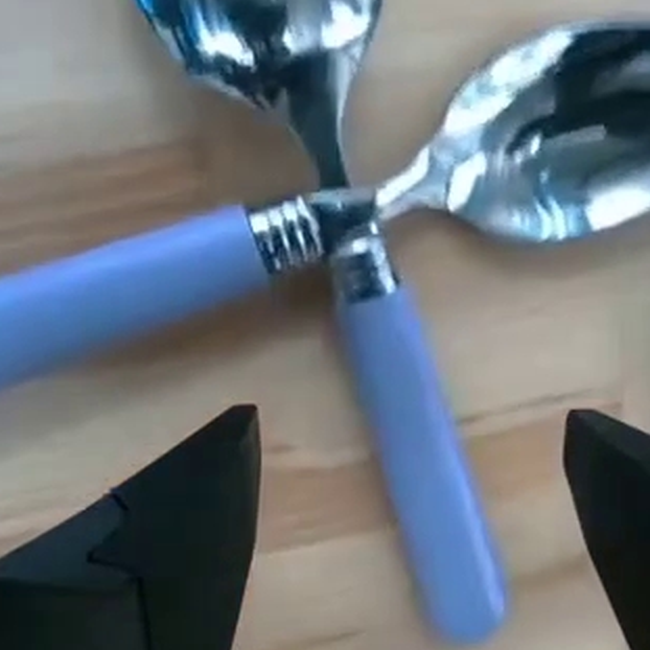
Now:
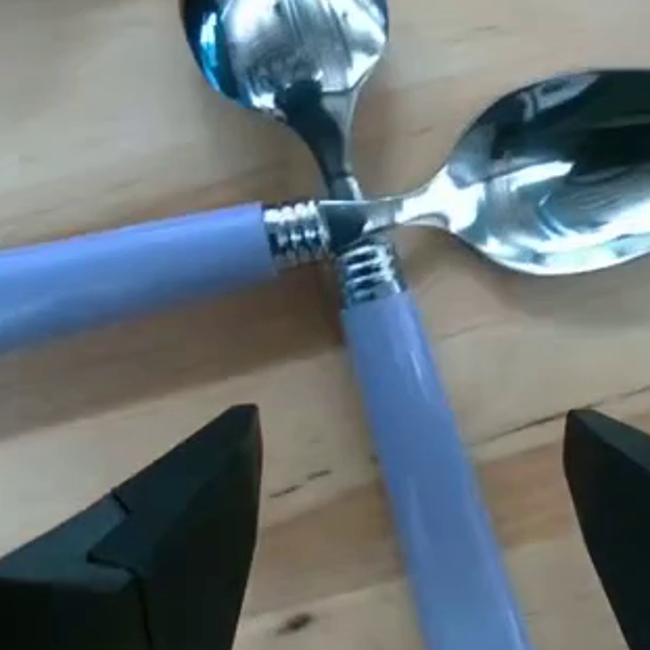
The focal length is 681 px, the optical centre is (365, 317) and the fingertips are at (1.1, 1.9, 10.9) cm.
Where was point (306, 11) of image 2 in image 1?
out of view
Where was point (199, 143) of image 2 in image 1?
[133, 96]
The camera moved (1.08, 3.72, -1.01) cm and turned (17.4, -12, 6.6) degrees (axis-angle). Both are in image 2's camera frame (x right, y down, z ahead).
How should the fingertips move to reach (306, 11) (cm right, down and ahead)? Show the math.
Same point in image 1: out of view, so can't triangulate
Depth by eye: about 11.8 cm
Right of the camera = (x - centre x) * depth / focal length = (306 - 365) * 11.8 / 681 = -1.0 cm
Down from the camera = (y - centre y) * depth / focal length = (11 - 317) * 11.8 / 681 = -5.3 cm
Offset = (right, down, depth) - fingertips = (-1.0, -5.3, 11.8) - (1.1, 1.9, 10.9) = (-2.1, -7.2, 0.9) cm
Between the fingers? no
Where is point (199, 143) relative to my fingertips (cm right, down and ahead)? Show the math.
Same point in image 1: (133, 96)
Lens distortion: small
Without the rotation = (133, 96) rotated by (-17.4, 12, -6.6) degrees = (281, 333)
Parallax in y = 333 - 143 = 190 px
Pixels from centre = 333 - 317 = 16 px
Depth = (focal length * move down - pixels from centre * move ahead) / parallax = (681 * 3.72 - 16 * (-1.01)) / 190 = (2533.32 - (-16.16)) / 190 = 2549.48 / 190 = 13.4 cm
Right of the camera = (x - centre x) * depth / focal length = (199 - 365) * 13.4 / 681 = -3.3 cm
Down from the camera = (y - centre y) * depth / focal length = (143 - 317) * 13.4 / 681 = -3.4 cm
Offset = (right, down, depth) - fingertips = (-3.3, -3.4, 13.4) - (1.1, 1.9, 10.9) = (-4.4, -5.3, 2.5) cm
Between the fingers? no
